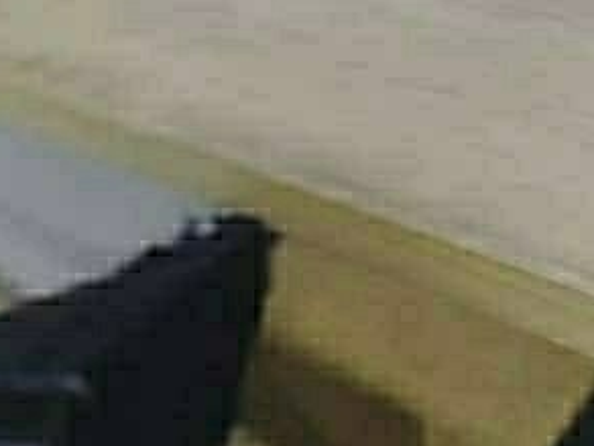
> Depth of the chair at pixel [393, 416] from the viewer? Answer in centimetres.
Roughly 107 cm from the viewpoint.
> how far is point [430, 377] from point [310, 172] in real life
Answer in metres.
approx 0.27 m
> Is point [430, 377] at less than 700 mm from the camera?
No.
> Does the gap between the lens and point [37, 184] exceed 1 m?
Yes.
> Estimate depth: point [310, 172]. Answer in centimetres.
Somewhere near 90 cm.
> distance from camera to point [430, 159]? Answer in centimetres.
Depth: 87 cm.
